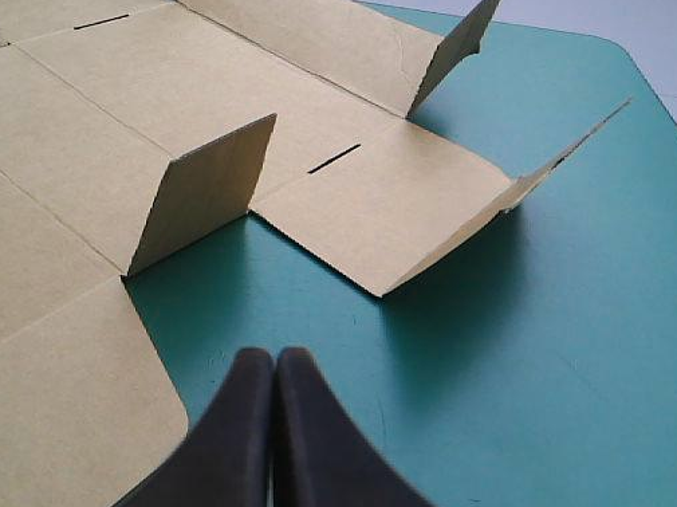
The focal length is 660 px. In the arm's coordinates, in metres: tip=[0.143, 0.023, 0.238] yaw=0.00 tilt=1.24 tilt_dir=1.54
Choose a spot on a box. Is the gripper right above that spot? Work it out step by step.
Box: pixel (14, 254)
Where the gripper would land: below the image
Offset right in the image ~ -0.122 m
Offset up in the image ~ 0.188 m
Image right, in the arm's axes = (cos(yaw), sin(yaw)) = (cos(0.00), sin(0.00)) = (1.000, 0.000)
Image up, in the arm's axes = (-sin(yaw), cos(yaw)) = (0.000, 1.000)
Move = offset right * image right + offset up * image up = -0.122 * (1.000, 0.000) + 0.188 * (0.000, 1.000) = (-0.122, 0.188) m
New position = tip + move = (0.143, 0.023) + (-0.122, 0.188) = (0.021, 0.211) m
Distance to move = sqrt((-0.122)**2 + 0.188**2) = 0.224 m
Lined up (within 0.02 m)? 0.224 >= 0.02, so no
